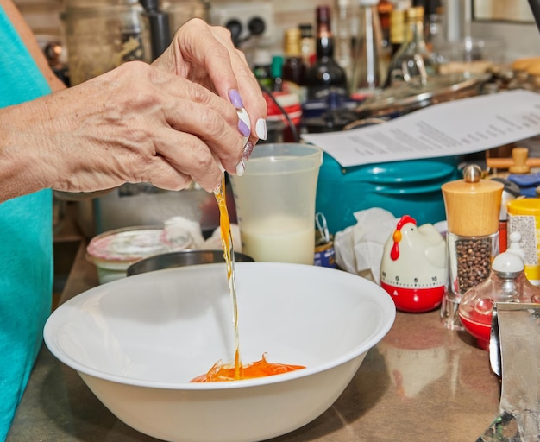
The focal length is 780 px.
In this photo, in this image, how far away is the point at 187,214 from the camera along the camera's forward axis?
1.35 meters

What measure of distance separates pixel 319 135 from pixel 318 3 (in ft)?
4.01

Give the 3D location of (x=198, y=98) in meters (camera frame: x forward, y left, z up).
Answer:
(0.69, 0.06, 0.11)

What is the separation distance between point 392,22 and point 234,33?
526 millimetres

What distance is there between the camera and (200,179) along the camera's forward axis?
71 centimetres

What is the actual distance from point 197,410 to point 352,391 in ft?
0.72

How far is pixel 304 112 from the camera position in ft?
5.76

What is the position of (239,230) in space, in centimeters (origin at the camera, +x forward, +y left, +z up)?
(112, 4, -1)

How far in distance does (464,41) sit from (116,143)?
5.39ft

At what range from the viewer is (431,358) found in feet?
2.88

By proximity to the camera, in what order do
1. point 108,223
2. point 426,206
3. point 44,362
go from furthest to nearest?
point 108,223 → point 426,206 → point 44,362

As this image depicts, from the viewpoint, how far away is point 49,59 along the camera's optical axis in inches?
74.1

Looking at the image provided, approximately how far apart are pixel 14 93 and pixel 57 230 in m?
0.68

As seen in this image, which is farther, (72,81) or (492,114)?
(72,81)

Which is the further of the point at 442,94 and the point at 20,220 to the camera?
the point at 442,94

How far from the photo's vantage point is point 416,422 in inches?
29.0

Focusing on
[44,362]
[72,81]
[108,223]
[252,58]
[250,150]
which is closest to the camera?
[250,150]

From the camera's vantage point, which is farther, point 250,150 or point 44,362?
point 44,362

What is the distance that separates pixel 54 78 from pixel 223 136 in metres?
0.78

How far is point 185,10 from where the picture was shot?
1870mm

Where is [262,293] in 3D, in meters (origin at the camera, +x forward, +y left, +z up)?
(0.91, 0.01, -0.08)

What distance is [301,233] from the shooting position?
1.04 m

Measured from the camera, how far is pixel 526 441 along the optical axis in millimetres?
667
